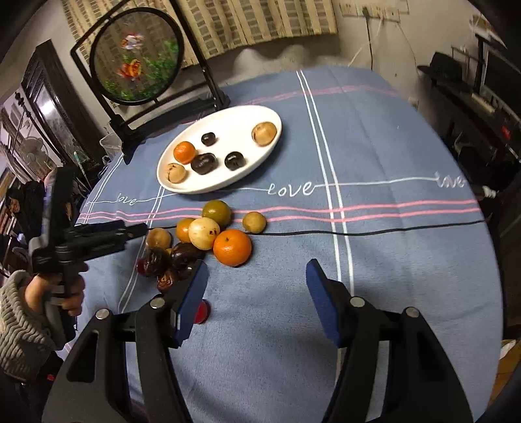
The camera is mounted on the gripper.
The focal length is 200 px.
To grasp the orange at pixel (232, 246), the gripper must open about 4.4 centimetres.
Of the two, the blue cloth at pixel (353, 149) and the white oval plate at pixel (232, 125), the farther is the white oval plate.
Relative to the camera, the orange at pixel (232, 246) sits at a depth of 21.7 centimetres.
